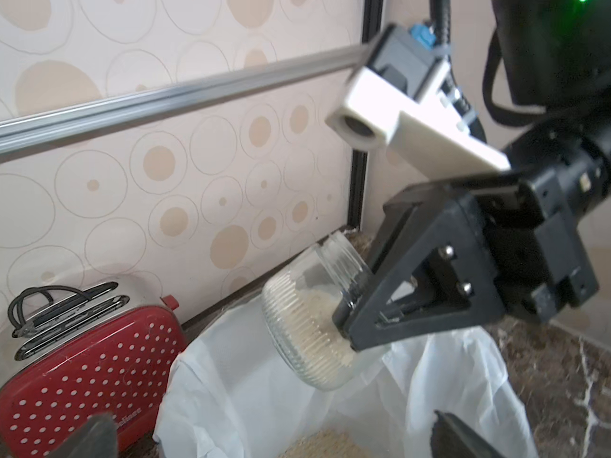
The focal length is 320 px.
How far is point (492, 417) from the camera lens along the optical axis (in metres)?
0.242

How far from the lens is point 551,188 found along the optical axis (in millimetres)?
146

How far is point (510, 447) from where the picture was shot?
0.727 ft

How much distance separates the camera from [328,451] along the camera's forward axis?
43.3 centimetres

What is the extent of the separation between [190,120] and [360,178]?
0.530 m

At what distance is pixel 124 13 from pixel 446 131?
48.8cm

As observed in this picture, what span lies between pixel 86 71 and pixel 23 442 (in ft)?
1.528

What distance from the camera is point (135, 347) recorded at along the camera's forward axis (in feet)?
1.404

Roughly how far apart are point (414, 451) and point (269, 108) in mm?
600

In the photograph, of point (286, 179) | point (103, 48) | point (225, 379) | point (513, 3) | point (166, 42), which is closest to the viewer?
point (513, 3)

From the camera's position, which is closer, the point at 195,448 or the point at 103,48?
the point at 195,448

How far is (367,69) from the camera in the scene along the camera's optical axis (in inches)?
6.12

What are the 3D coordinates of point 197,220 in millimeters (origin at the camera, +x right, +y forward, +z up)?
(-226, 642, 16)

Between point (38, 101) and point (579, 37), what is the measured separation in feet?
1.770

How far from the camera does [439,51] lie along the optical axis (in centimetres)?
16.6

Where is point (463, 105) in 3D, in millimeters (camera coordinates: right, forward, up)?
(84, 185, 61)

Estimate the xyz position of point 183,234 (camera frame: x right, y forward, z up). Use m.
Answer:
(-0.251, 0.628, -0.012)

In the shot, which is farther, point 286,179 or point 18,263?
point 286,179

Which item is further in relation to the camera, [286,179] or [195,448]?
[286,179]

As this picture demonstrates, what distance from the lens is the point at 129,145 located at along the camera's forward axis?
1.646 feet

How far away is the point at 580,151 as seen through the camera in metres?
0.179

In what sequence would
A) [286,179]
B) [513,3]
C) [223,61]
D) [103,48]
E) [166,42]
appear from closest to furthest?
[513,3] < [103,48] < [166,42] < [223,61] < [286,179]

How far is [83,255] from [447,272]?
22.01 inches
